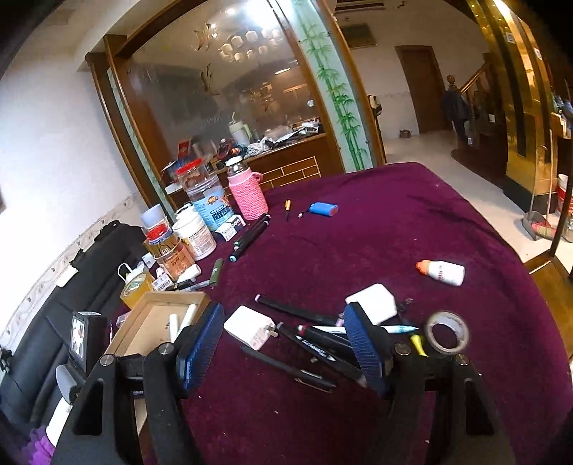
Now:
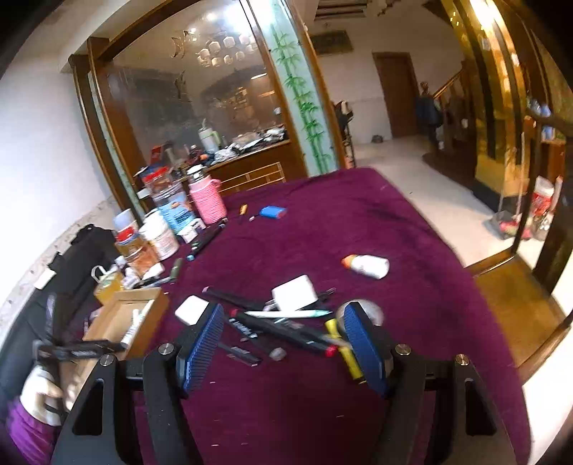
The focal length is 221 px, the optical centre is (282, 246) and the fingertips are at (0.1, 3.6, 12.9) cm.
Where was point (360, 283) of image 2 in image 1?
[437, 291]
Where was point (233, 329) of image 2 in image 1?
[300, 347]
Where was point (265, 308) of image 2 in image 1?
[339, 323]
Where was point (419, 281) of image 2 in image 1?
[494, 289]
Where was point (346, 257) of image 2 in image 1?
[420, 263]
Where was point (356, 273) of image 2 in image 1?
[435, 281]
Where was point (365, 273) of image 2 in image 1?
[445, 281]
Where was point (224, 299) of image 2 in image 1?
[282, 310]
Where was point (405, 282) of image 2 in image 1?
[480, 290]
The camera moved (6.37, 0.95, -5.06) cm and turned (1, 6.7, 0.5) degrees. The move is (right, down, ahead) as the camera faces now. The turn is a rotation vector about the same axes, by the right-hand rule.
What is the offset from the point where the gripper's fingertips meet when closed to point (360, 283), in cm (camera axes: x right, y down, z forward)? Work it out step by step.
Match in image 1: (437, 291)
Lens distortion: too large to triangulate
Depth ≈ 30.9 cm
Right of the camera ≈ 11.5 cm
Down from the camera ≈ 5.5 cm
From the fingertips = (right, down, depth) - fingertips = (11.5, 5.5, 30.9) - (0.1, 3.6, 12.9) = (11.4, 1.9, 18.0) cm
Would closing now pinch that exact spot? no
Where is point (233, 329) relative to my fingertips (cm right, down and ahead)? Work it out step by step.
Match in image 1: (300, 347)
Lens distortion: too large to triangulate
Depth ≈ 30.6 cm
Right of the camera ≈ -7.4 cm
Down from the camera ≈ 12.3 cm
From the fingertips = (right, down, depth) - fingertips = (-7.4, 12.3, 30.6) - (0.1, 3.6, 12.9) = (-7.5, 8.7, 17.7) cm
Would closing now pinch that exact spot? no
